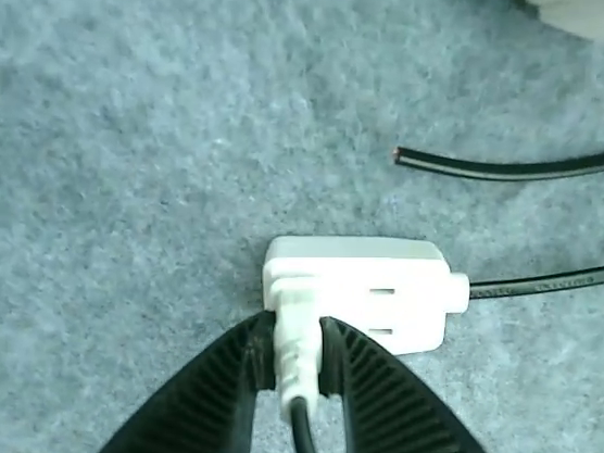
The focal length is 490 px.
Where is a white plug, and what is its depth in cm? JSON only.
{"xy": [392, 288], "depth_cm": 13.3}
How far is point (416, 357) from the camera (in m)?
0.16
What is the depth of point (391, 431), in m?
0.09
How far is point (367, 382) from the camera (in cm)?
10.5
